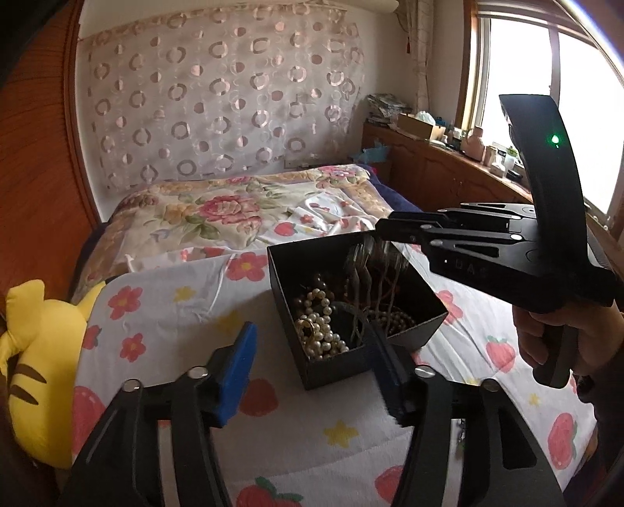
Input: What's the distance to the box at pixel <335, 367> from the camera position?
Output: ~15.7 cm.
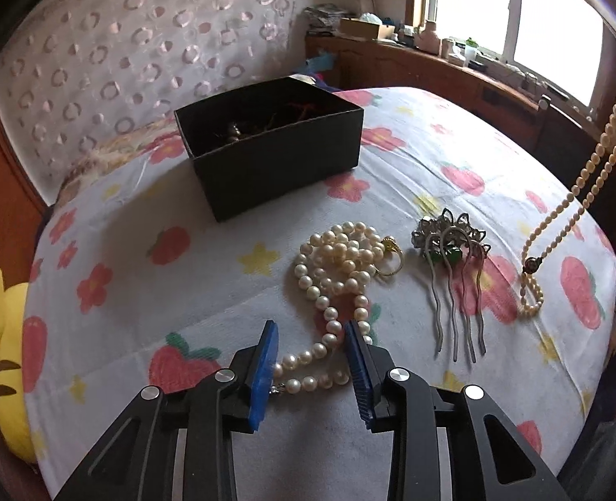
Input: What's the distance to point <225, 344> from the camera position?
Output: ~12.3 cm.
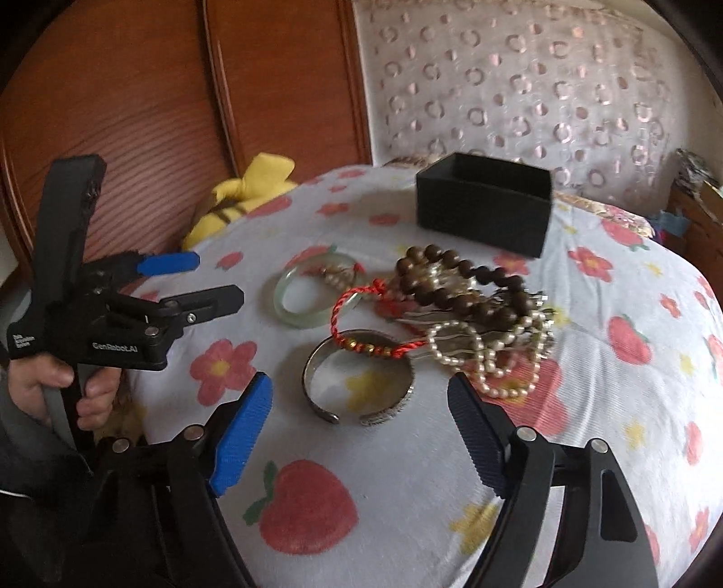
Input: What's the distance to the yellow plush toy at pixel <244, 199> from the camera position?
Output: ~66.0 cm.
